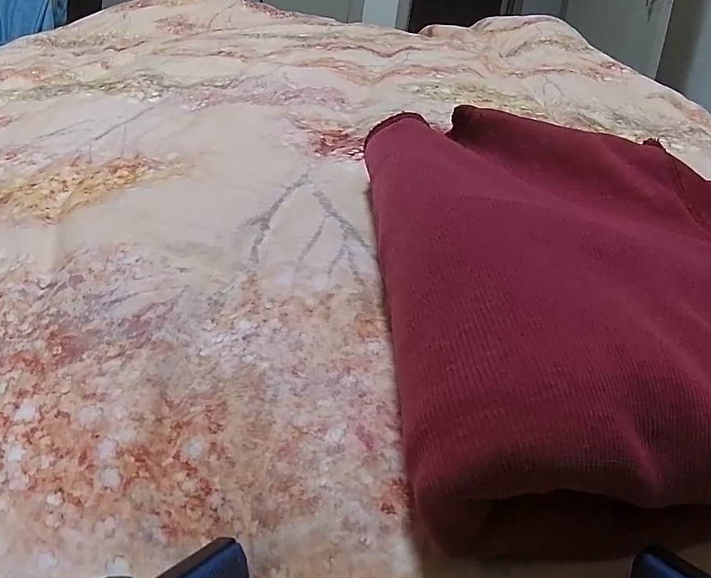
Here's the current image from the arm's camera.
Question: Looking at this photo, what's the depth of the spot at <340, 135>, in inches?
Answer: 18.3

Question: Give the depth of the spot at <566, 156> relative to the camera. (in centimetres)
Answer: 30.4

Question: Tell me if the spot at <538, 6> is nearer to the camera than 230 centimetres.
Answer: nope

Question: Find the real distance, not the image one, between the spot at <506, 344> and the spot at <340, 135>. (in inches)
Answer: 13.9

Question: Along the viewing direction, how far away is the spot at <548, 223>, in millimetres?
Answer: 185

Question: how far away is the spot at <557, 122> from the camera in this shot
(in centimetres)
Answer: 56.5

